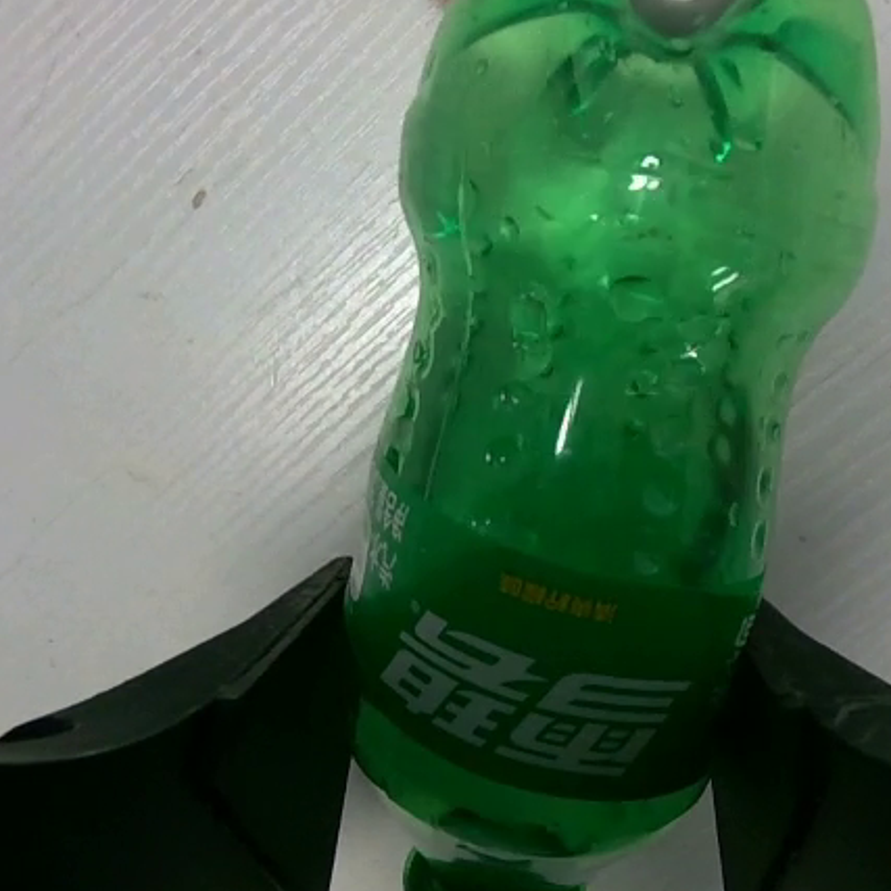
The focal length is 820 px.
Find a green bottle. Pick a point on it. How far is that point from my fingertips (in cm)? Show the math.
Where the fingertips would meet: pixel (534, 584), depth ≈ 14.9 cm
Green bottle: pixel (637, 170), depth ≈ 8.7 cm
Ahead = object depth - fingertip depth = 8.7 - 14.9 = -6.2 cm
Right of the fingertips ≈ 1.3 cm
Down from the fingertips ≈ -5.1 cm
Straight-line distance = √(ahead² + right² + down²) = √((-6.2)² + 1.3² + (-5.1)²) = 8.1 cm
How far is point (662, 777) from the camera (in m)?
0.107
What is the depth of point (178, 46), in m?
0.135
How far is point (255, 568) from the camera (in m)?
0.155
